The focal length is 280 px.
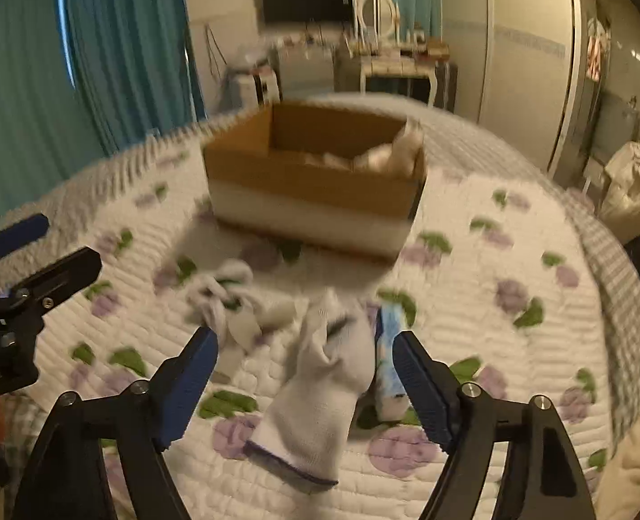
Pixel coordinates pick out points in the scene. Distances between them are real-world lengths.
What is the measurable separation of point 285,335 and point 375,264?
0.401ft

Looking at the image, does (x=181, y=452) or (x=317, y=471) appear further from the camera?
(x=181, y=452)

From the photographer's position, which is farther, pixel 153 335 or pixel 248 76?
pixel 248 76

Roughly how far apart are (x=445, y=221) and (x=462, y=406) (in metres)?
0.307

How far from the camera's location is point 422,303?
250mm

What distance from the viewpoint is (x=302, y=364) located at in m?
0.161

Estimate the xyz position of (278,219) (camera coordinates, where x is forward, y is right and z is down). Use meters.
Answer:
(0.275, -0.042, -0.041)

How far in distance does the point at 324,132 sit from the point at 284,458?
0.388m

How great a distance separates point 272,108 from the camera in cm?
36.3

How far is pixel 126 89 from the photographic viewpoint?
4.560ft

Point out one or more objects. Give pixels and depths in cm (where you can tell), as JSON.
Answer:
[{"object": "blue-and-white sock", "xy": [389, 361]}, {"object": "white sock", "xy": [320, 388], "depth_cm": 14.5}]

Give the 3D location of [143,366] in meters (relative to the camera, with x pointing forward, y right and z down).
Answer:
(0.200, -0.159, 0.098)

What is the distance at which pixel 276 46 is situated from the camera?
1429mm

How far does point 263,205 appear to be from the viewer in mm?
267

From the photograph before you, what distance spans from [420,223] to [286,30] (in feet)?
6.976

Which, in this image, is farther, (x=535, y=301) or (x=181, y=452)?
(x=535, y=301)

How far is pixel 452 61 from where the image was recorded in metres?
1.933

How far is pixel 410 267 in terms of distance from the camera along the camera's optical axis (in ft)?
0.940
